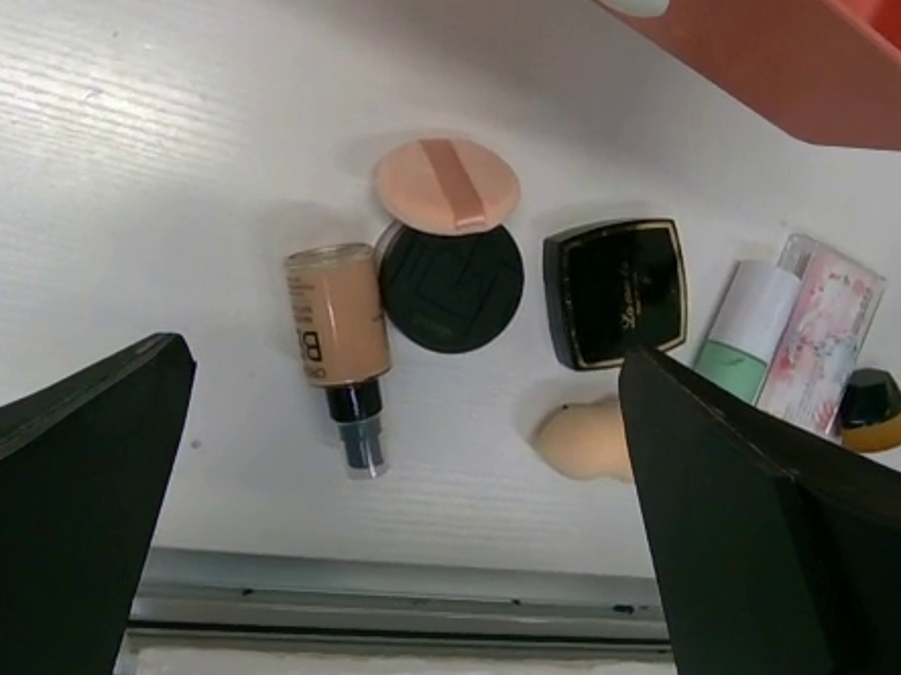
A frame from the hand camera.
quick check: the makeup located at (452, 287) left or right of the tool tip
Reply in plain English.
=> Right, judging by the image.
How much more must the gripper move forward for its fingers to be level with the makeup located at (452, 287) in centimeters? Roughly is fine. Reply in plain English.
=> 12 centimeters ahead.
